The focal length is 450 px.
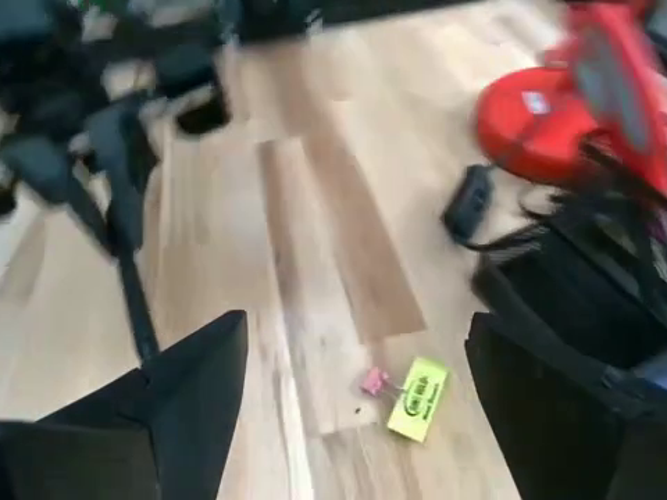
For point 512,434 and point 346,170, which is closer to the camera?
point 512,434

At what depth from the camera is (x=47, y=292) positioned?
329mm

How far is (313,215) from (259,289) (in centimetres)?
8.0

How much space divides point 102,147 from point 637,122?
26.1 centimetres

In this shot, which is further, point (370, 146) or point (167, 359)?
point (370, 146)

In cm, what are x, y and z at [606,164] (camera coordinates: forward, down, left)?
(23.4, -4.4, -14.0)

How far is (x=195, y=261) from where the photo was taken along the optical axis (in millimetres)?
339

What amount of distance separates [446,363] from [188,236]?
0.217 meters

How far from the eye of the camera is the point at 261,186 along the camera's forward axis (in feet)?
1.280

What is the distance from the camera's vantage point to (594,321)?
28.1cm

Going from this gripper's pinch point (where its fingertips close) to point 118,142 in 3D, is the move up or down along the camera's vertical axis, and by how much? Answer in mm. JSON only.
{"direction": "up", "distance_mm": 77}

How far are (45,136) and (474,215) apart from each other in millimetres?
274

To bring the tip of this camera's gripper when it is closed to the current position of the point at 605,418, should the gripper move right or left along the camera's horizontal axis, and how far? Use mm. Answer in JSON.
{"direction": "right", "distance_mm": 30}

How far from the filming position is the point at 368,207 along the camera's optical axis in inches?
14.32

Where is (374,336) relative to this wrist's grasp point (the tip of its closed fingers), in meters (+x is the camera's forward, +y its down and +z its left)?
(0.177, 0.036, -0.018)

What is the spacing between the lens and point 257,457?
244mm

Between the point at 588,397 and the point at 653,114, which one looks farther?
the point at 653,114

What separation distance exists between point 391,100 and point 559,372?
425mm

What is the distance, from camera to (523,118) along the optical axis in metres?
0.381

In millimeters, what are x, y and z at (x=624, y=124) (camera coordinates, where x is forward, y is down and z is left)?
(214, -59, -136)

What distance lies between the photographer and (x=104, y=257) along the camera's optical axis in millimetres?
349

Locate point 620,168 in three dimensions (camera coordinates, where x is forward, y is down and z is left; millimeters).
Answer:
(227, -40, -142)

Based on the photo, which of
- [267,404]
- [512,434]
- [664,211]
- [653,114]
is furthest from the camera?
[267,404]

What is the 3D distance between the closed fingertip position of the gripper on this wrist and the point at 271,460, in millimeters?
168

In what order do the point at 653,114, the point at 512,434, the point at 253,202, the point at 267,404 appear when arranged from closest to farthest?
1. the point at 512,434
2. the point at 653,114
3. the point at 267,404
4. the point at 253,202

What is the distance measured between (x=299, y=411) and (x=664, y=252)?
0.214m

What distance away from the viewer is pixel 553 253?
0.978 ft
